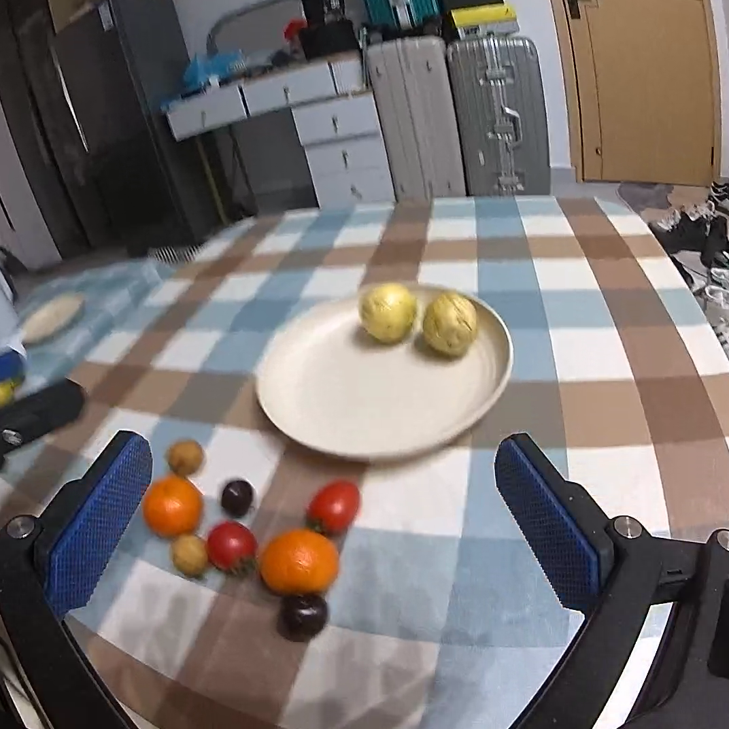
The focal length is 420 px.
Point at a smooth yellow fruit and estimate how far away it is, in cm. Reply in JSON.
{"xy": [389, 309], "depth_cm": 33.9}
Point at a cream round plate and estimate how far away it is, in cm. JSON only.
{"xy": [56, 315], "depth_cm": 84.7}
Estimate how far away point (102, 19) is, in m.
1.411
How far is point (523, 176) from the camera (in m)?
1.445
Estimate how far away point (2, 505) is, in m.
0.285
